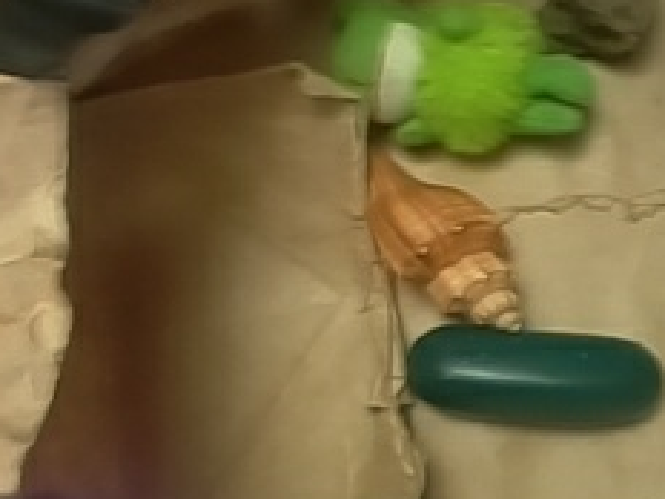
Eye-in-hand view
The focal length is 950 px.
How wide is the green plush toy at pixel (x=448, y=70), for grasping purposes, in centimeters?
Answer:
4.4
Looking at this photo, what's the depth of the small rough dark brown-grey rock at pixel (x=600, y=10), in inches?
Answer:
10.6
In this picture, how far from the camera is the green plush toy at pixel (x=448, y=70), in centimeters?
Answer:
26.4
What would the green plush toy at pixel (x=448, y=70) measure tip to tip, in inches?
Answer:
2.9
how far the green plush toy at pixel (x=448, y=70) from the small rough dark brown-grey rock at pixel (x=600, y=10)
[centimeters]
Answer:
4.7
